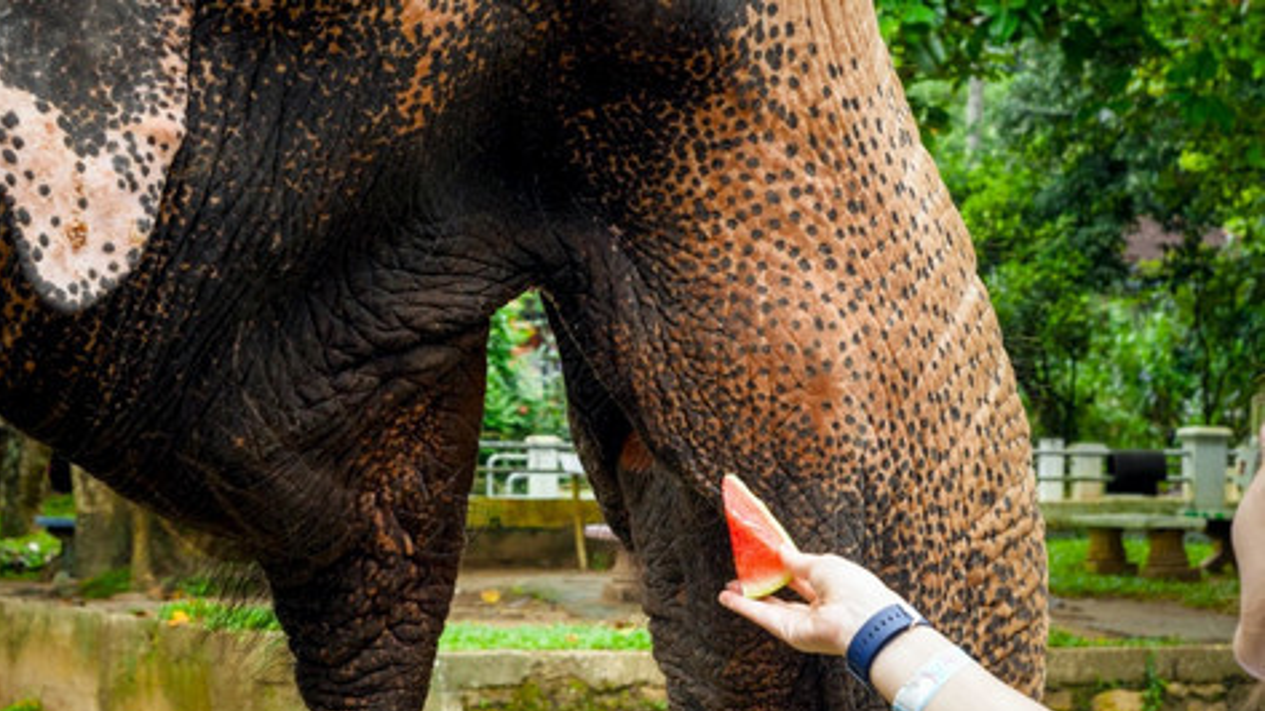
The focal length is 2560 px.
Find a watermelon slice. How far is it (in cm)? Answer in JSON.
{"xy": [755, 541], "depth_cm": 226.6}
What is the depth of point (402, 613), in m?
2.411
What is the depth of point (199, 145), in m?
2.252
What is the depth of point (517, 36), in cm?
227.0
